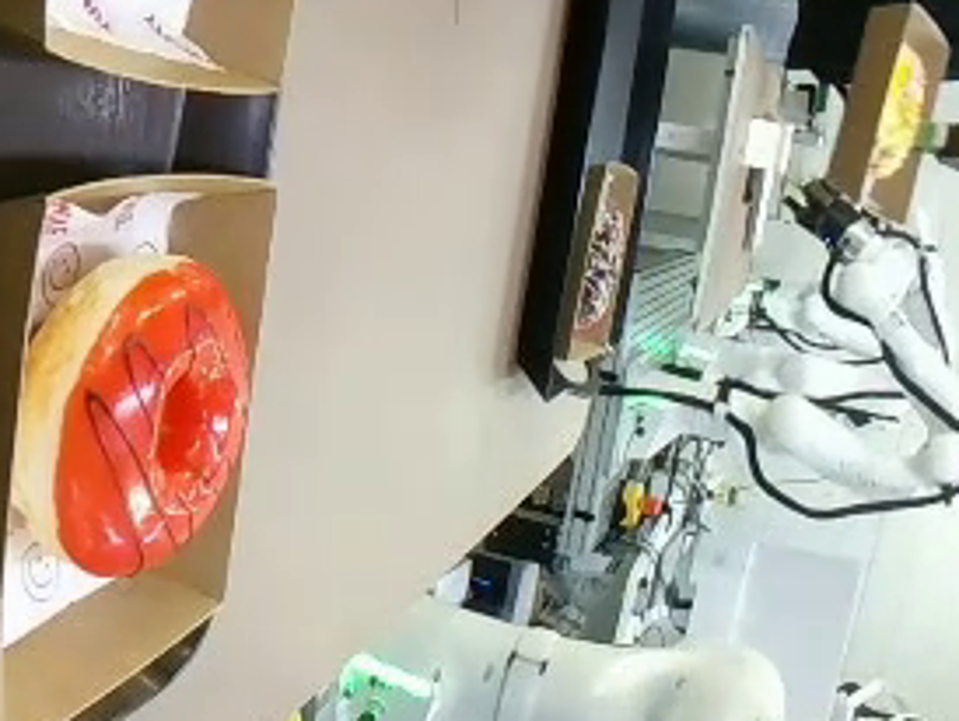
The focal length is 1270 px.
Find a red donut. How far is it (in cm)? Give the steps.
Pixel: (134, 365)
Edge pixels: (131, 257), (131, 572)
Apparent size = 572 − 257 = 315 px
True size ≈ 8.9 cm
Distance from the camera = focal length × true size / apparent size = 1270 × 8.9 / 315 = 35.9 cm
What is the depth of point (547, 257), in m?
0.867
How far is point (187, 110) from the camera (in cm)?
38.9
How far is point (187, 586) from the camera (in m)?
0.407
